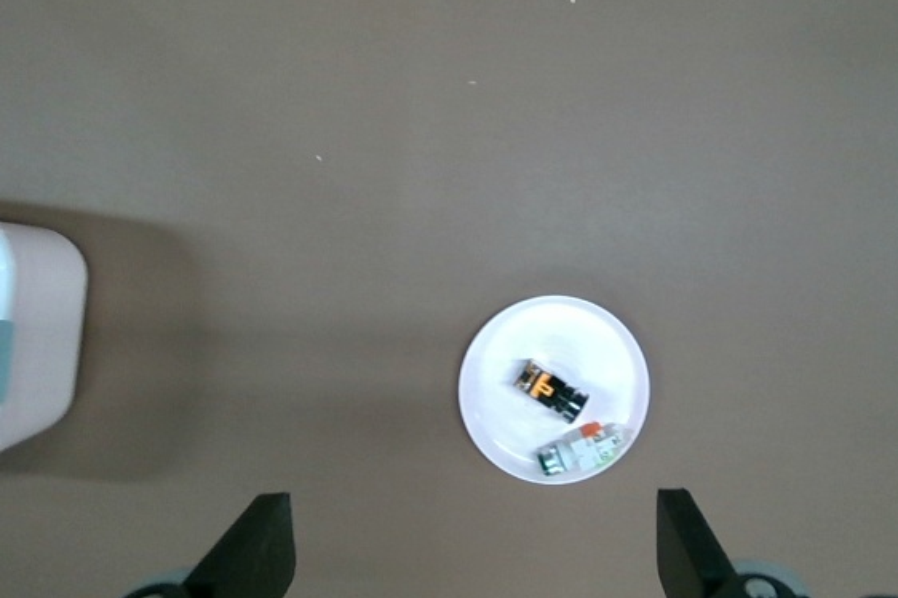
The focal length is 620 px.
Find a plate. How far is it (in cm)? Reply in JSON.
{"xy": [569, 334], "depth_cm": 61.2}
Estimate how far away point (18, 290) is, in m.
0.47
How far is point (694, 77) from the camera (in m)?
0.61
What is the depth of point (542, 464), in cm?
59.5
